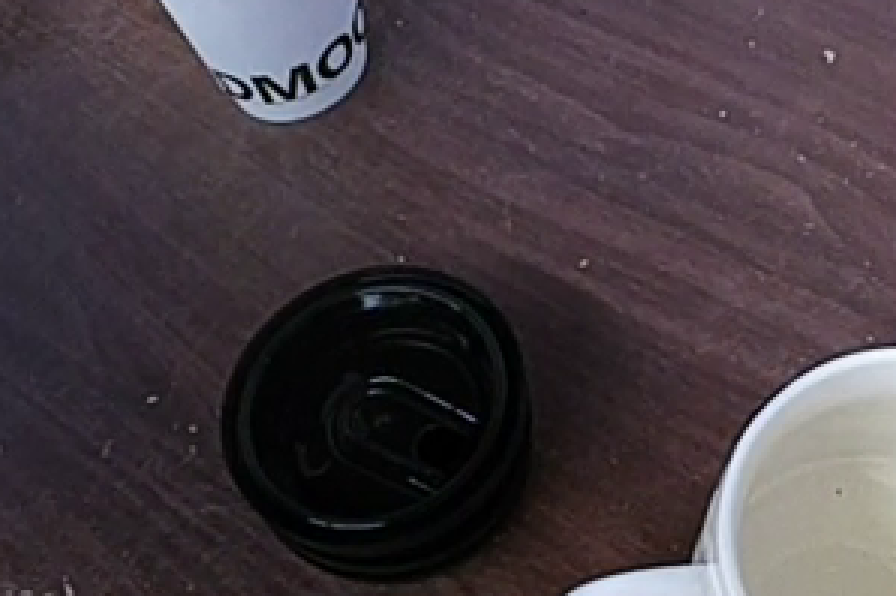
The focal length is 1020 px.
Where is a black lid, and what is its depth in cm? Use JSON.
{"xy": [377, 401], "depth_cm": 30.3}
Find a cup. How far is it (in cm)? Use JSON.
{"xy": [885, 585], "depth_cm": 27.6}
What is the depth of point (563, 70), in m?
0.403
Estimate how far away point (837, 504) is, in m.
0.280
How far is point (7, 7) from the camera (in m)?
0.486
